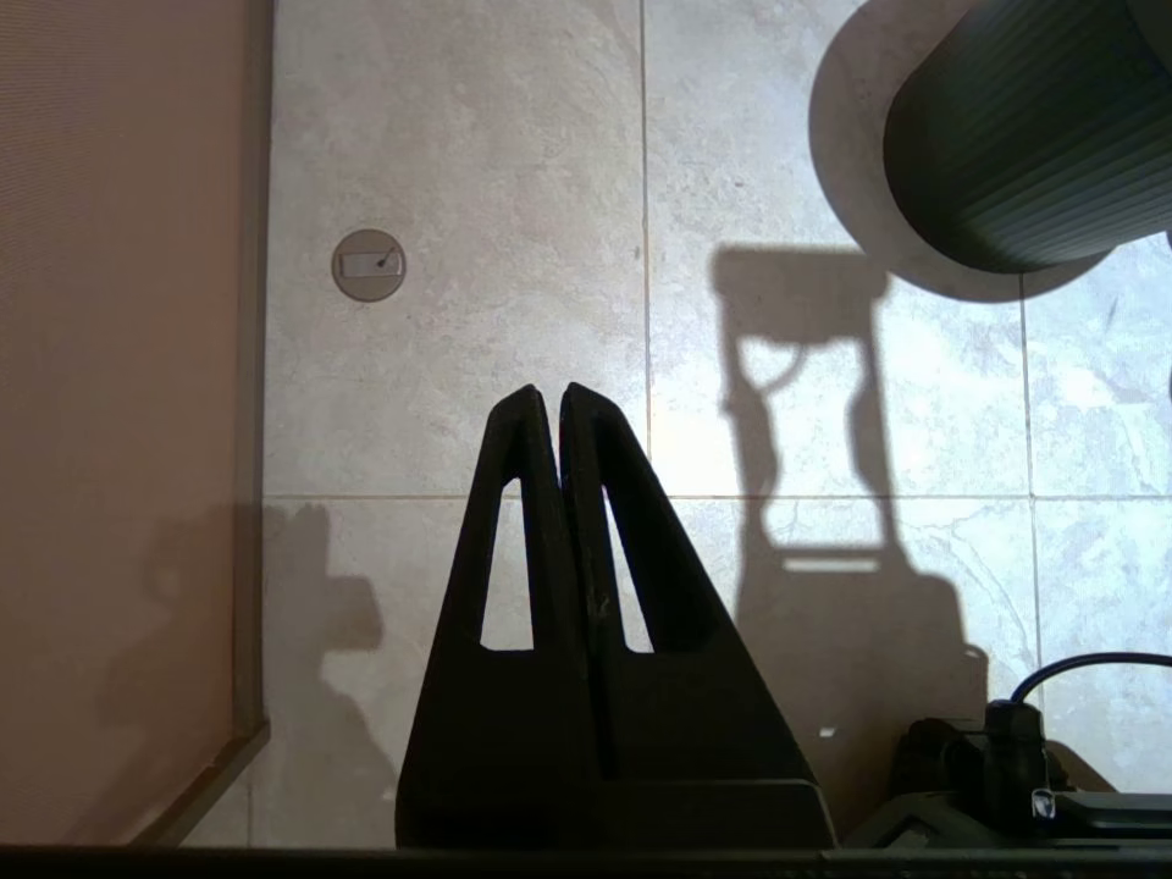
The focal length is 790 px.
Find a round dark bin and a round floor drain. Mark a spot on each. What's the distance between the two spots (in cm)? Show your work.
Round dark bin: pixel (1074, 132), depth ≈ 43.8 cm
Round floor drain: pixel (369, 254), depth ≈ 63.0 cm
Offset across the image ≈ 42.4 cm
Depth offset = 63.0 - 43.8 = 19.2 cm
Total distance = sqrt(offset across the image^2 + depth offset^2) = sqrt(42.4^2 + 19.2^2) = 46.5 cm
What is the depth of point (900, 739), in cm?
58.7
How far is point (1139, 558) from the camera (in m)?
0.610
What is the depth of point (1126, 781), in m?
0.600
